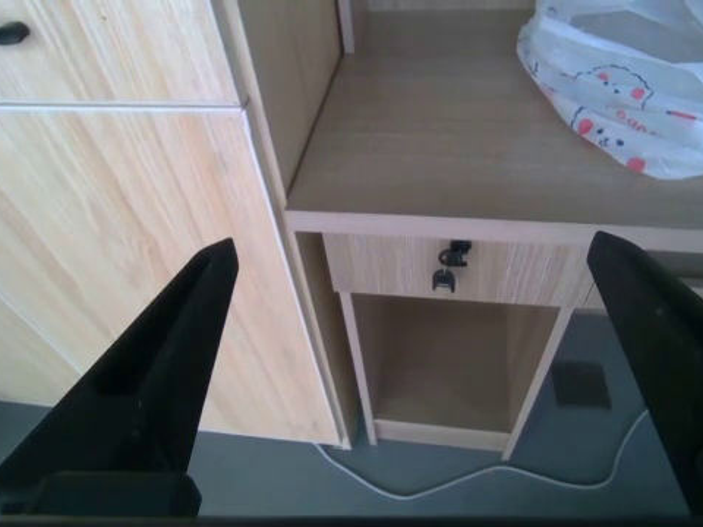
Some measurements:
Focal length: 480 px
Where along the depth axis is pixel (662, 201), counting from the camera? Pixel (662, 201) sits about 45.1 cm away.
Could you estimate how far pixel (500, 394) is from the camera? About 95.7 cm from the camera.
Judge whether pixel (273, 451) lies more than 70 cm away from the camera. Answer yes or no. Yes
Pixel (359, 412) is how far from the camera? 101.3 cm or so.
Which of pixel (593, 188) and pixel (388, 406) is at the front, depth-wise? Pixel (593, 188) is closest.
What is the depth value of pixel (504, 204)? Looks like 46.5 cm.
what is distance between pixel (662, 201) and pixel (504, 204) Around 15.1 cm.
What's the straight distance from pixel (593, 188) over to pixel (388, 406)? It's about 63.9 cm.
